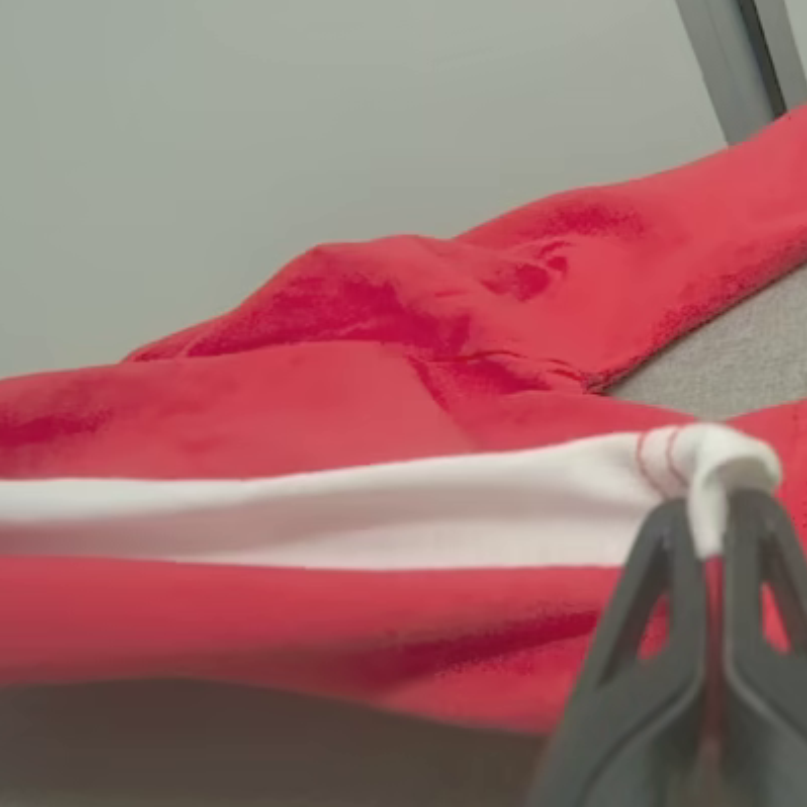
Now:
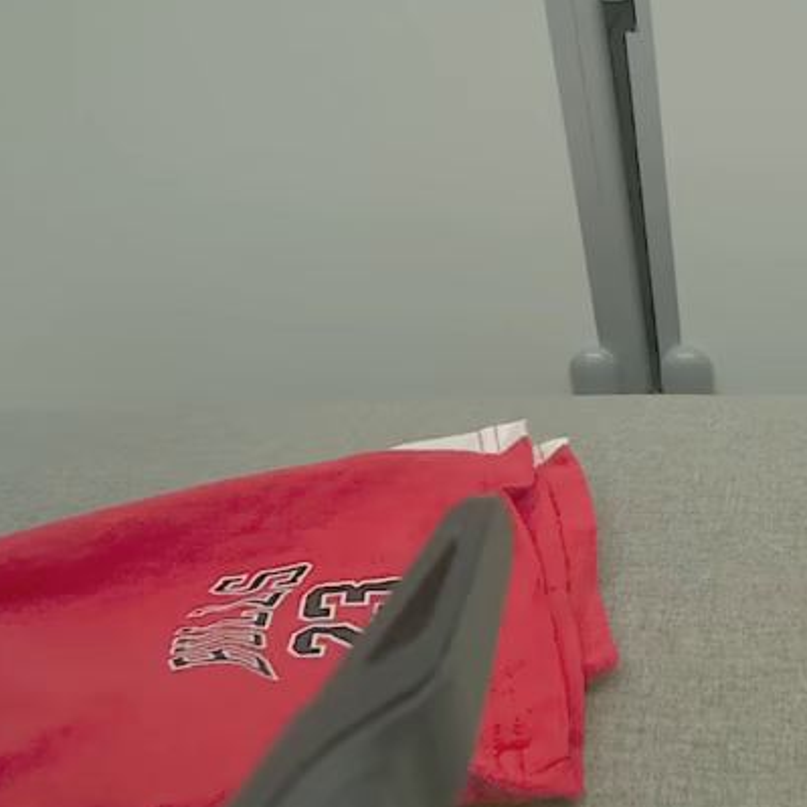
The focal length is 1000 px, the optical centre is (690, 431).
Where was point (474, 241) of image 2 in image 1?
[584, 92]
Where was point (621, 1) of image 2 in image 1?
out of view
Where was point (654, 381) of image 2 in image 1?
hidden
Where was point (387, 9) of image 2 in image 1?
out of view
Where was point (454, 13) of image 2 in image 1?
out of view
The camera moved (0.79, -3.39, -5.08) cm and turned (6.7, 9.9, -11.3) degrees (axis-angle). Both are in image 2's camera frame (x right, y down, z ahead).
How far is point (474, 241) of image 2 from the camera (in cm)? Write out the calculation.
In image 1: (584, 92)
Lens distortion: small
With the camera's turn undone = (584, 92) rotated by (-6.7, -9.9, 11.3) degrees = (470, 179)
Parallax in y = 179 − 241 = -62 px
Pixels from centre = 179 − 431 = -252 px
Depth = (focal length × move down − pixels from centre × move ahead) / parallax = (1000 × (-3.39) − (-252) × (-5.08)) / (-62) = (-3390 − 1280.16) / (-62) = -4670.16 / (-62) = 75.3 cm
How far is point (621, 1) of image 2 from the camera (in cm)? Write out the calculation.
In image 1: out of view, so can't triangulate
Depth by eye ≈ 65.3 cm
